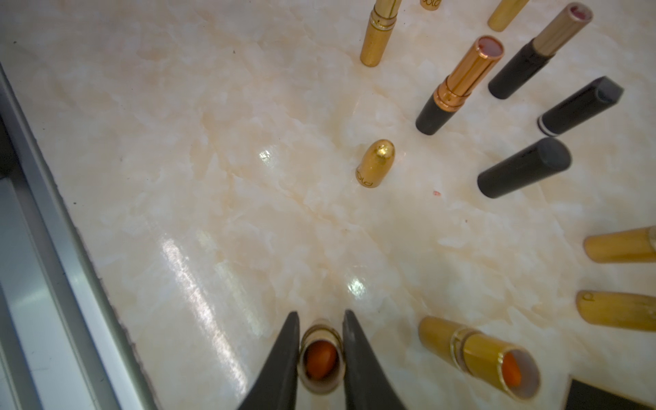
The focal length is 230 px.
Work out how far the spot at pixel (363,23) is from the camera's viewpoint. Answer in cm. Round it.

approximately 21 centimeters

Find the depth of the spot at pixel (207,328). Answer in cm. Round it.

approximately 13 centimeters

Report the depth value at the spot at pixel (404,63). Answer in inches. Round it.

approximately 8 inches

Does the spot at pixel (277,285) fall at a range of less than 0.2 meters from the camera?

yes

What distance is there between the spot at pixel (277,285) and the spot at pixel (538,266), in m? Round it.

approximately 0.17 meters

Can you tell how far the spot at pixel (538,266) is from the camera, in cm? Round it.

approximately 16 centimeters

